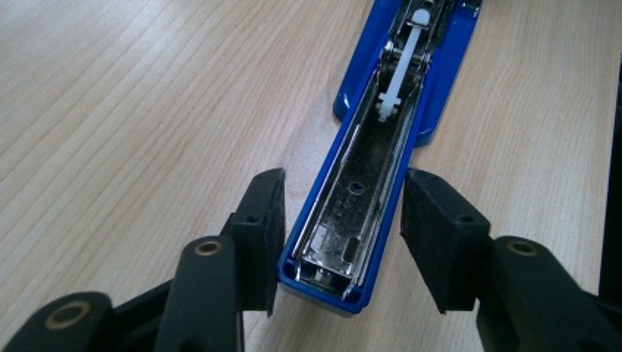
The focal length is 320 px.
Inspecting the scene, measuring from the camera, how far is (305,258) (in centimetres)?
7.8

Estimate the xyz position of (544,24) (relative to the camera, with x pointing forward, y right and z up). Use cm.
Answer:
(18.5, 13.7, 8.9)

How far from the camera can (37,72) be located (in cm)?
16.7

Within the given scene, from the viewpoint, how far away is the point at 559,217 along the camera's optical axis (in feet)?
0.451

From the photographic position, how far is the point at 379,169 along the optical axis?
0.095m

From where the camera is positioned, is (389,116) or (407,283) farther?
(407,283)

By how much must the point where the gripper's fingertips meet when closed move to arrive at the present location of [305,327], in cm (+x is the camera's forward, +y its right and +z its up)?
(0.6, -1.2, -5.0)

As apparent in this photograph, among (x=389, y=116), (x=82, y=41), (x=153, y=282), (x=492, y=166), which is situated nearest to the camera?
(x=389, y=116)

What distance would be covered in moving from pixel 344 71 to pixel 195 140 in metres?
0.084

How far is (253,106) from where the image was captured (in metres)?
0.160

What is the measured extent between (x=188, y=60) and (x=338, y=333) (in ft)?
0.501

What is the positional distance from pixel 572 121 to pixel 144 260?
21.0 cm

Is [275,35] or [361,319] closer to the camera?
[361,319]

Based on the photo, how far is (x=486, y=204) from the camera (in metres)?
0.140

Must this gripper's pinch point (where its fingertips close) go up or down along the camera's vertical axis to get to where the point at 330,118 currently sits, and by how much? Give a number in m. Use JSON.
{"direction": "up", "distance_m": 0.036}

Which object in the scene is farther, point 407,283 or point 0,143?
point 0,143

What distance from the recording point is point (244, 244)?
0.071 m

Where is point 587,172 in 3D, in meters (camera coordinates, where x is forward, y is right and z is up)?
(0.146, 0.128, 0.002)

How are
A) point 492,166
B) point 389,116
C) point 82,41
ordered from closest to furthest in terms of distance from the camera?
point 389,116
point 492,166
point 82,41

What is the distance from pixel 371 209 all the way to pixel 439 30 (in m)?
0.096

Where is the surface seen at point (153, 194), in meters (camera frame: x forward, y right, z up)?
(0.140, -0.070, -0.008)

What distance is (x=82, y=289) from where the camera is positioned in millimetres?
124

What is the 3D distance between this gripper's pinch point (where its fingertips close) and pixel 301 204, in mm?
27

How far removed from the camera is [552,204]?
140 mm

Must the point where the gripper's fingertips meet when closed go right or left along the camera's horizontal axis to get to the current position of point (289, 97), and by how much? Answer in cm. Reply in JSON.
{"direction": "left", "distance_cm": 2.1}

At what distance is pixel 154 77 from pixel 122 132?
35 mm

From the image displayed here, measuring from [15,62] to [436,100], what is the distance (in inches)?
8.65
